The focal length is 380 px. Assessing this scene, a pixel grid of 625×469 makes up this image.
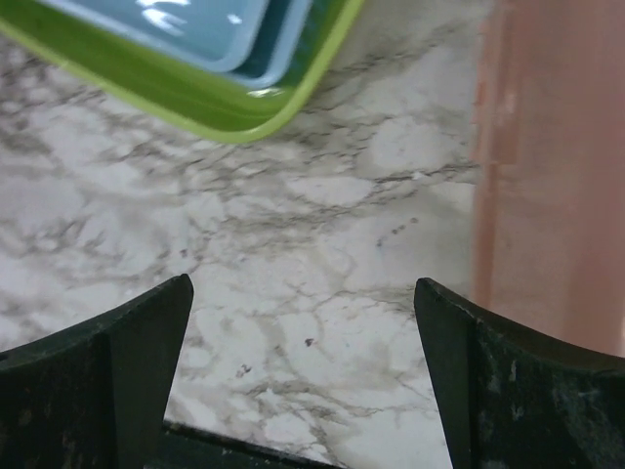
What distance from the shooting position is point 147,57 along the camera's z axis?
31.6cm

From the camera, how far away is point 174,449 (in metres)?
0.45

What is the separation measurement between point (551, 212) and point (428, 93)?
0.439ft

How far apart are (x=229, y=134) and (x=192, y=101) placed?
0.06 m

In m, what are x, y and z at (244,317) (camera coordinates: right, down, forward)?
(-0.071, 0.080, 0.385)

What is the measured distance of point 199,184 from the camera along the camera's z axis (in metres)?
0.36

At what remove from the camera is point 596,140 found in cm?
27.7

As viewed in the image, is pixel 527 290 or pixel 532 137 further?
pixel 527 290

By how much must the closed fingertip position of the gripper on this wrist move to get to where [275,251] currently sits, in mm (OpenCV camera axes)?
(-31, -6, 210)

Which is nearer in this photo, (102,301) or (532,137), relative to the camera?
(532,137)

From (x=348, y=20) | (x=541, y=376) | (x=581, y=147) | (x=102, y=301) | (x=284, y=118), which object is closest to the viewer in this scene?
(x=541, y=376)

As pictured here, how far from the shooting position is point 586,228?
293 millimetres

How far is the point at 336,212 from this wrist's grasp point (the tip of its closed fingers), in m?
0.19

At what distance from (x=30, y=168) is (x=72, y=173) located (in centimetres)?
5.4

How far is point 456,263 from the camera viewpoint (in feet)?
1.06

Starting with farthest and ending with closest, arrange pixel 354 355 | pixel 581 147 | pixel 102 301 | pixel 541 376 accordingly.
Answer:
pixel 102 301 > pixel 354 355 > pixel 581 147 > pixel 541 376

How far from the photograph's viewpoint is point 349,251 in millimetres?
343

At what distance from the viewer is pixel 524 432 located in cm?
7.2

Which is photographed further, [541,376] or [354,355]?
[354,355]

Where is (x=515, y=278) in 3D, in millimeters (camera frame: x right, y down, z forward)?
(166, 35, 316)

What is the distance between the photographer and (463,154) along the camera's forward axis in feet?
0.99

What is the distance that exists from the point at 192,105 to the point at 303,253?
15.5cm

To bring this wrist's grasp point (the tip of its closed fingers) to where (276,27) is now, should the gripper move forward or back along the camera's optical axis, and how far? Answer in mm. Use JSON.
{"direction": "forward", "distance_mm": 77}

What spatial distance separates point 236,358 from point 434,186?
10.27 inches

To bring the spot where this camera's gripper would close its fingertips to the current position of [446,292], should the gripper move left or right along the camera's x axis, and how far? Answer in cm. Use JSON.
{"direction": "right", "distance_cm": 4.8}

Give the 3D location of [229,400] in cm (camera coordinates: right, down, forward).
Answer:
(-9.3, 17.7, 41.5)

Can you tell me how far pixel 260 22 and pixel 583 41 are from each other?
22.5cm
